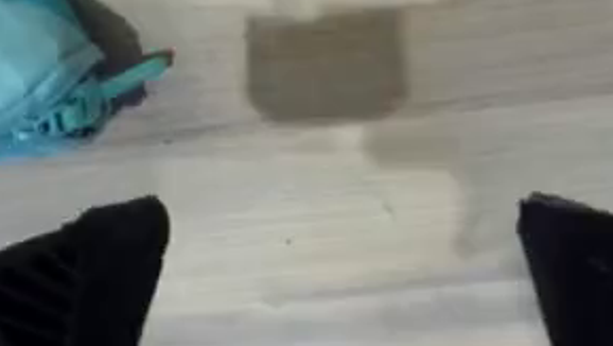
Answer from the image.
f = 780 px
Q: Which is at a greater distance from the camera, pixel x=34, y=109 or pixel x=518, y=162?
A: Pixel x=518, y=162
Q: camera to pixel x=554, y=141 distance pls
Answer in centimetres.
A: 34.6cm
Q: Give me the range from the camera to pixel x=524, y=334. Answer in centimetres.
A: 38.3cm
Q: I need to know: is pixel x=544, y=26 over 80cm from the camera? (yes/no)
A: No
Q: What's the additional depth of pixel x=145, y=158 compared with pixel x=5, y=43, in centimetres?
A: 7.1cm
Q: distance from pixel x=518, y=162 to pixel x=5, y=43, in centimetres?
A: 22.2cm
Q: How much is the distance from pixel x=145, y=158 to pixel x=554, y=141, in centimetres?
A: 18.9cm
